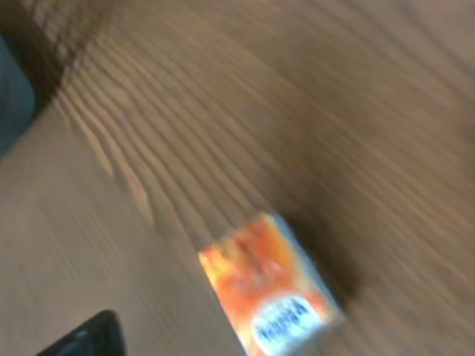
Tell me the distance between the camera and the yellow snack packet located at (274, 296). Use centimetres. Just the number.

22.4

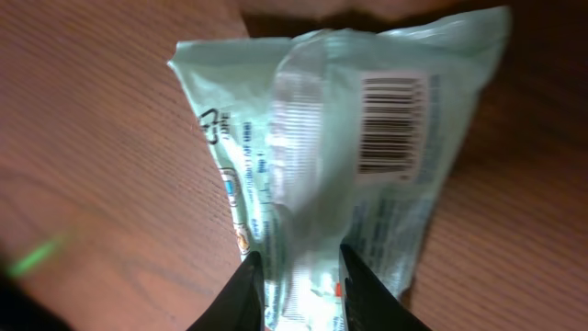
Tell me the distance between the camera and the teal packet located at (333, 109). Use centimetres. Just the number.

8.3

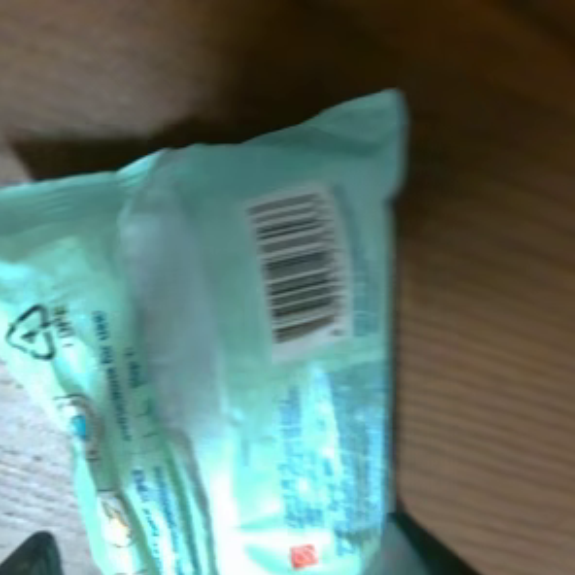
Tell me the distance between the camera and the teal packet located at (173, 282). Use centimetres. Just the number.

9.8

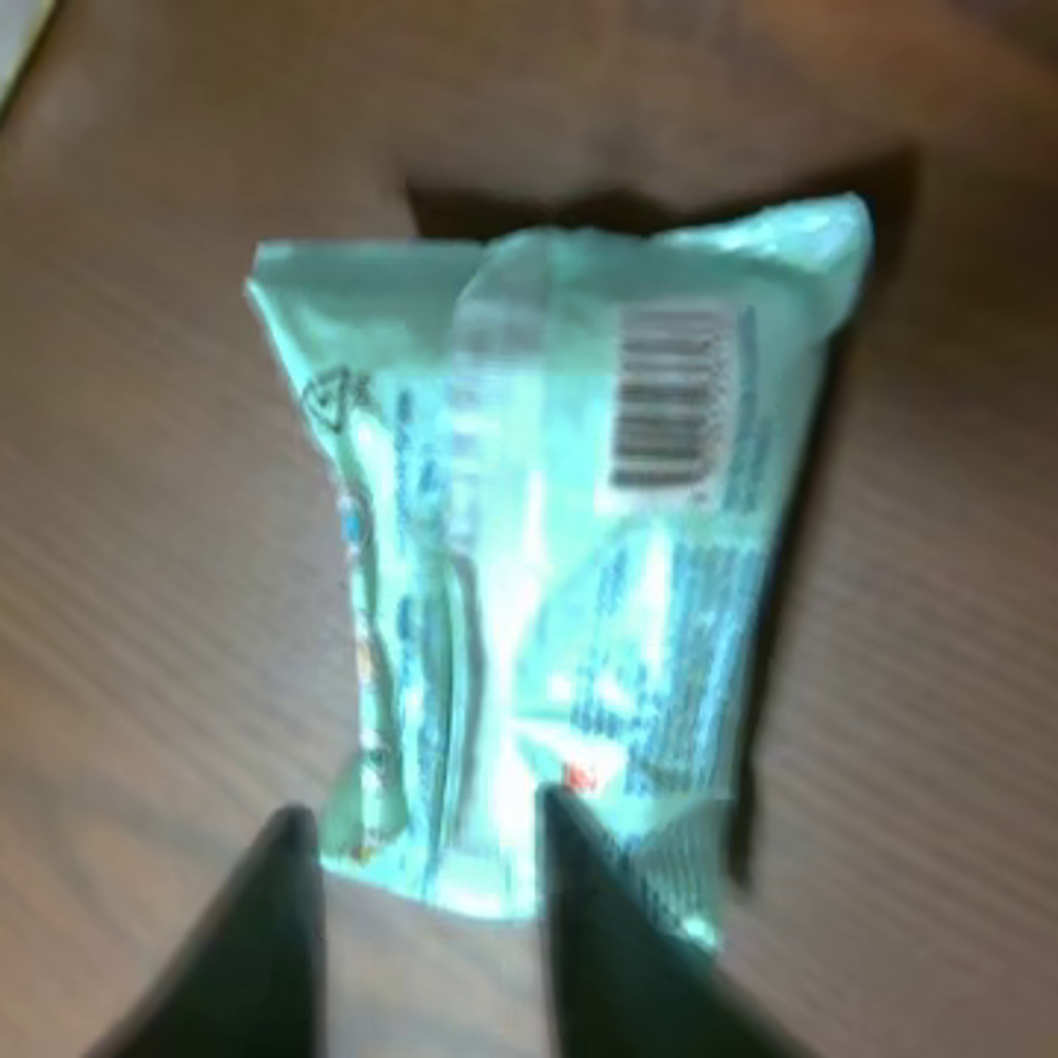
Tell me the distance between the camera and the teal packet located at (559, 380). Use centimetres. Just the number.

11.9

